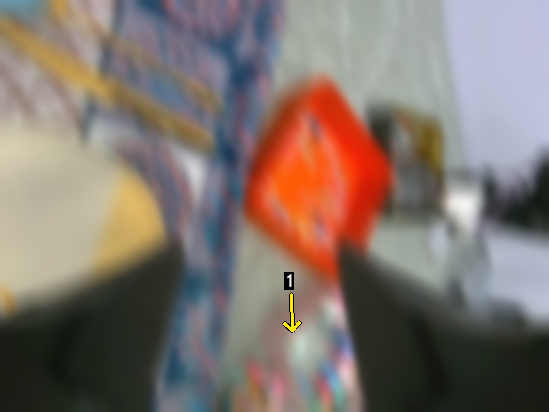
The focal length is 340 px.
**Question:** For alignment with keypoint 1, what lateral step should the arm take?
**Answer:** 1 inch right

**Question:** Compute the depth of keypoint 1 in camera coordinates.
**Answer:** approx. 15 inches

